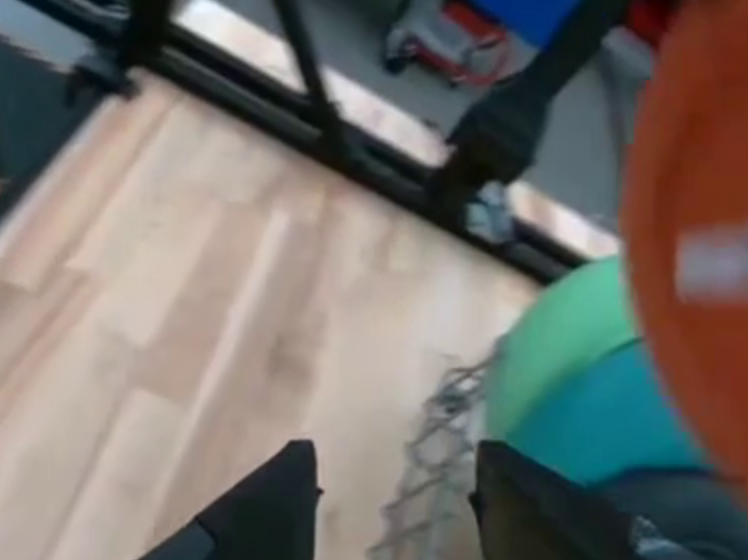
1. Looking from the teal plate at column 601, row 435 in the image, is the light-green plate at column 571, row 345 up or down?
Up
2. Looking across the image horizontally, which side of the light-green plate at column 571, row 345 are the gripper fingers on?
Left
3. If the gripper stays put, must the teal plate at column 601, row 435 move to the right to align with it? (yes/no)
No
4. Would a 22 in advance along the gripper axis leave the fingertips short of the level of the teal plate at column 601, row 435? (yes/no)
No
